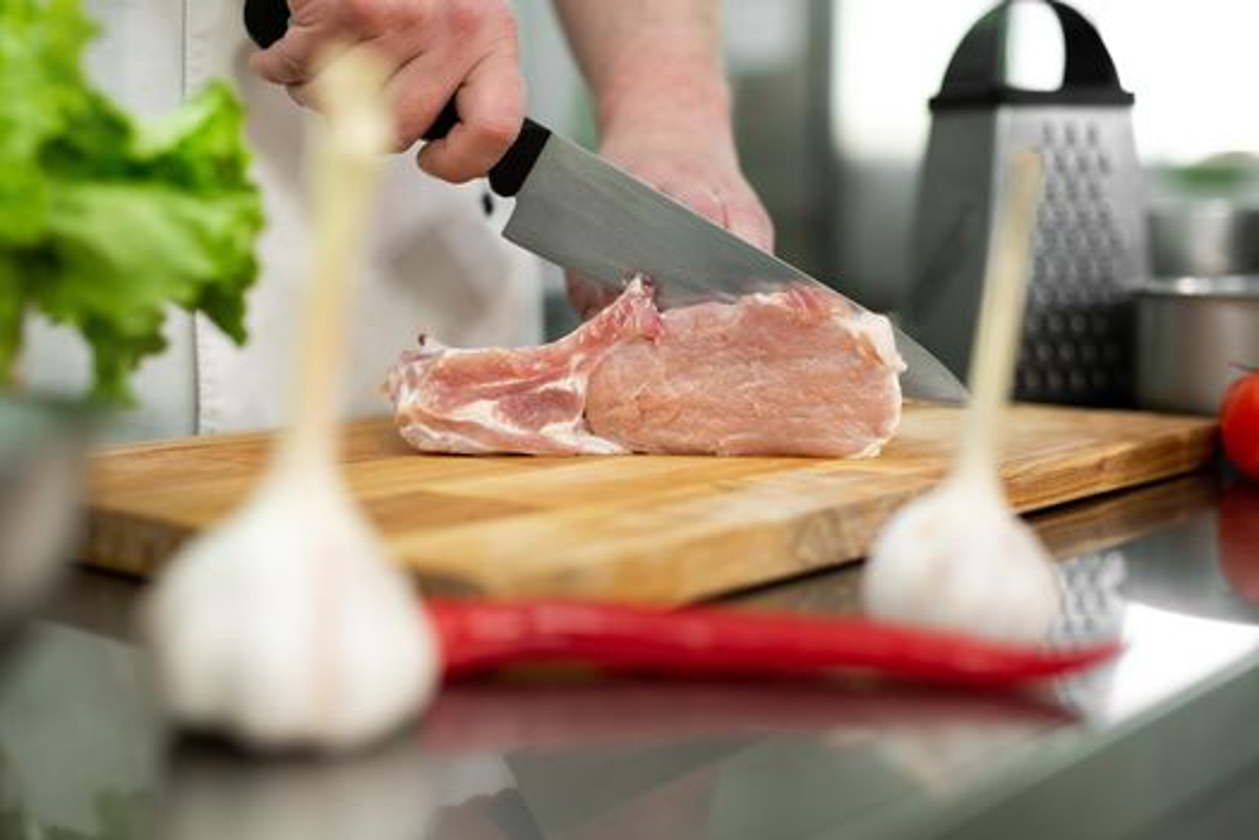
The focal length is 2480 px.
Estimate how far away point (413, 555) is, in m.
0.569
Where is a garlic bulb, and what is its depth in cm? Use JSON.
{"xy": [303, 536], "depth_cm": 45.9}
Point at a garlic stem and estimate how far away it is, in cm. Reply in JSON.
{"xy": [1001, 322], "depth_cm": 51.2}
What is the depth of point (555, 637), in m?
0.507
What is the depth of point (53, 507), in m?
0.457
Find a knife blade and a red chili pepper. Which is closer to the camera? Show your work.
Knife blade: at (658, 241), depth ≈ 77.7 cm
Red chili pepper: at (730, 644), depth ≈ 51.7 cm
Depths: 51.7 < 77.7
Closer to the camera: red chili pepper
